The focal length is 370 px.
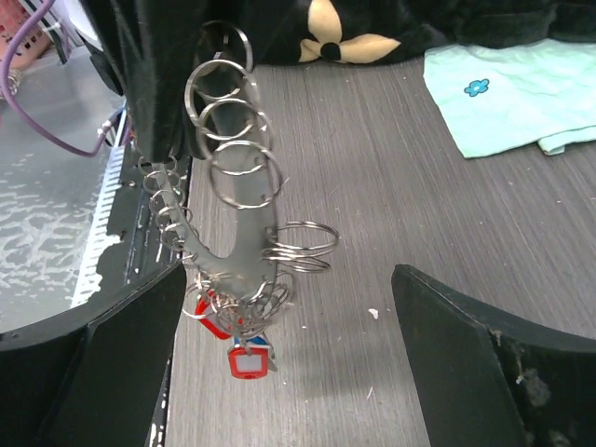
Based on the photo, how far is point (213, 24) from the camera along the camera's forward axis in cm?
10.5

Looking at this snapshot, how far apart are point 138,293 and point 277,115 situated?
16.26 inches

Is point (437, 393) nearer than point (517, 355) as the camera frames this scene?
No

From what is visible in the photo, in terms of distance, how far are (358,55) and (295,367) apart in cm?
39.0

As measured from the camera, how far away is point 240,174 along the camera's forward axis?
10.8 cm

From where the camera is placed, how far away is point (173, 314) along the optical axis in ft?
0.445

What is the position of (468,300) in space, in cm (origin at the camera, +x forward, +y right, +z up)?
(10.2, 4.9, -2.0)

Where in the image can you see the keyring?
(254,244)

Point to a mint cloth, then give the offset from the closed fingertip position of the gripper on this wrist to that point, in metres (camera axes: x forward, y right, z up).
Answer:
(521, 102), offset (0.238, 0.247, 0.151)

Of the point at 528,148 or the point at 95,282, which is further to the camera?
the point at 95,282

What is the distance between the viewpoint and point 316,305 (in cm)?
33.5

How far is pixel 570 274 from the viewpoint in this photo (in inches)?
11.63

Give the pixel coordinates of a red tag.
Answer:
[250,361]

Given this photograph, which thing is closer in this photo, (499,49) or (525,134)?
(525,134)

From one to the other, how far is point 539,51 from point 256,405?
487 mm

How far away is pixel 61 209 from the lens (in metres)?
0.487

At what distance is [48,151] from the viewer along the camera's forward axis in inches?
22.27

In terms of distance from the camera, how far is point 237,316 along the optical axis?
17.4cm

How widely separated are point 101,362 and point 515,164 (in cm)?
39.4

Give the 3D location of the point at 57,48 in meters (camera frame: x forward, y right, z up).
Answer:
(0.712, -0.464, 0.352)
